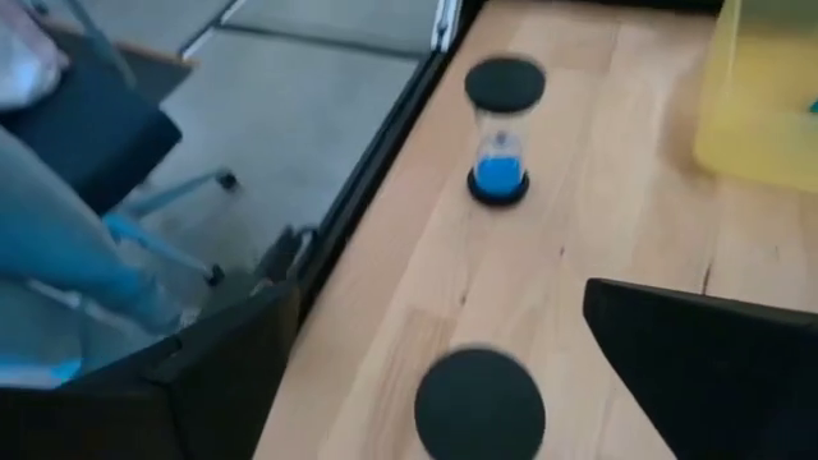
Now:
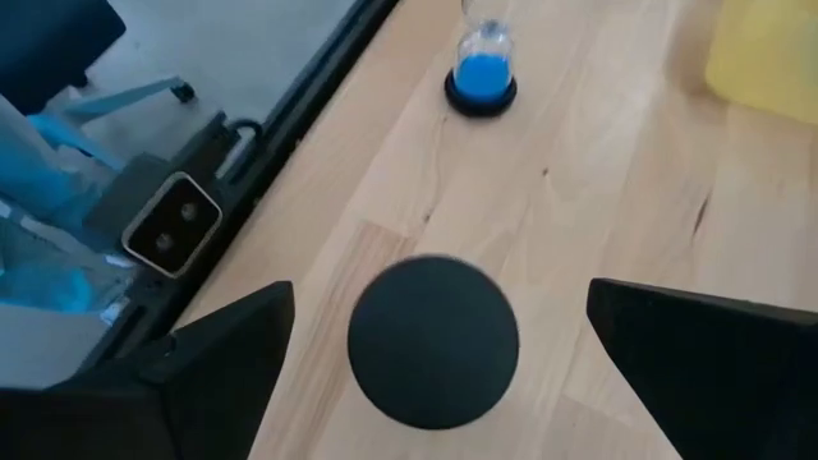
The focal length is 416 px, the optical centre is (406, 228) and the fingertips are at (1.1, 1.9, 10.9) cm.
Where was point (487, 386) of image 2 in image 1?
[521, 446]
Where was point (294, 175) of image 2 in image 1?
[347, 269]
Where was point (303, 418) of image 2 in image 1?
out of view
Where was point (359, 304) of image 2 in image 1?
[418, 394]
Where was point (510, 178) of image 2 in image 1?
[532, 259]
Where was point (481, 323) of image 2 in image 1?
[513, 400]
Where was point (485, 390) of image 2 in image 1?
[520, 449]
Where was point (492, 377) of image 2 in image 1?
[525, 442]
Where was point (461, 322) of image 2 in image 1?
[498, 400]
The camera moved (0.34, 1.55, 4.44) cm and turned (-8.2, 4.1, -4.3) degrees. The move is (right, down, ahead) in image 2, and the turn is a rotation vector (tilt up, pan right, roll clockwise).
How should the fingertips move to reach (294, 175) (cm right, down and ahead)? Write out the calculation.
Match in image 1: (347, 269)
Lens distortion: small
Without the rotation = (347, 269) rotated by (8.2, -4.1, 4.3) degrees = (316, 204)
Disparity in y = 204 − 175 = 29 px
Pixels from centre = 204 − 228 = -24 px
Depth = (focal length × move down − pixels from centre × move ahead) / disparity = (416 × 1.55 − (-24) × 4.44) / 29 = (644.8 − (-106.56)) / 29 = 751.36 / 29 = 25.9 cm
Right of the camera = (x − centre x) × depth / focal length = (294 − 406) × 25.9 / 416 = -7.0 cm
Down from the camera = (y − centre y) × depth / focal length = (175 − 228) × 25.9 / 416 = -3.3 cm
Offset = (right, down, depth) − fingertips = (-7.0, -3.3, 25.9) − (1.1, 1.9, 10.9) = (-8.1, -5.2, 15.0) cm
Is that point where the fingertips would close? no
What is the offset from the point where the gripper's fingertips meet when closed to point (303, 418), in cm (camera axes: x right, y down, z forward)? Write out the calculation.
Match in image 1: out of view, so can't triangulate
Estimated depth ≈ 19.4 cm
Right of the camera = (x − centre x) × depth / focal length = (303 − 406) × 19.4 / 416 = -4.8 cm
Down from the camera = (y − centre y) × depth / focal length = (418 − 228) × 19.4 / 416 = 8.9 cm
Offset = (right, down, depth) − fingertips = (-4.8, 8.9, 19.4) − (1.1, 1.9, 10.9) = (-5.9, 7.0, 8.5) cm
Is that point where the fingertips would close? no
